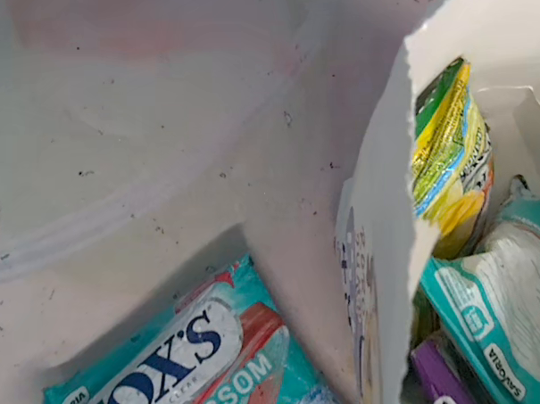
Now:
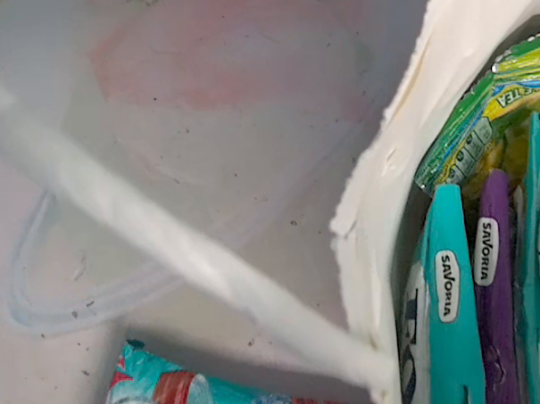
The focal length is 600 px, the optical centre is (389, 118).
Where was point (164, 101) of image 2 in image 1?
[88, 50]
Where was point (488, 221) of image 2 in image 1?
moved
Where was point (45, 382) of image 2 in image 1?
out of view
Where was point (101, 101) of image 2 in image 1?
[20, 49]
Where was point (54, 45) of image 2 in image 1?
out of view
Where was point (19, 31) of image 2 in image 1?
out of view
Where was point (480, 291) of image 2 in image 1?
moved
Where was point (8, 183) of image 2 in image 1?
out of view
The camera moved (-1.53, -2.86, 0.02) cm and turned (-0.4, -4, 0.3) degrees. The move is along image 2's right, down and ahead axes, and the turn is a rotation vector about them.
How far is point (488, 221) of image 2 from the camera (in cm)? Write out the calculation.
Same point in image 1: it moved, so can't triangulate
Depth by eye ≈ 22.8 cm
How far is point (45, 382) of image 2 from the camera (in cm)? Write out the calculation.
Same point in image 1: out of view, so can't triangulate
Depth by eye ≈ 31.8 cm
